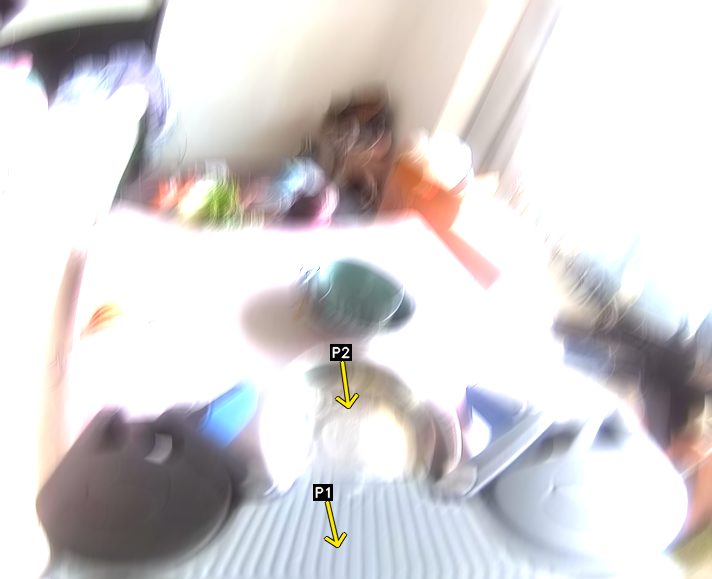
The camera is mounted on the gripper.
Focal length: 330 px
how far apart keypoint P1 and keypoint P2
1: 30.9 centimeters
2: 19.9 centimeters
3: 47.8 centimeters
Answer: 1
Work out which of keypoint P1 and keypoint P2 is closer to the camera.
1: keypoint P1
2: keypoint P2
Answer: 1
